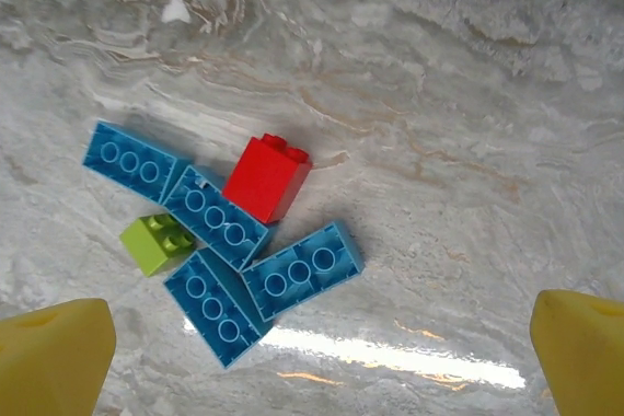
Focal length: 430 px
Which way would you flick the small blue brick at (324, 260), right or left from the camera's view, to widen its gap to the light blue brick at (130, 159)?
Right
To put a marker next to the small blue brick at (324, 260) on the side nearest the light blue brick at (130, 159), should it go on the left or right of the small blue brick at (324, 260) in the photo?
Left
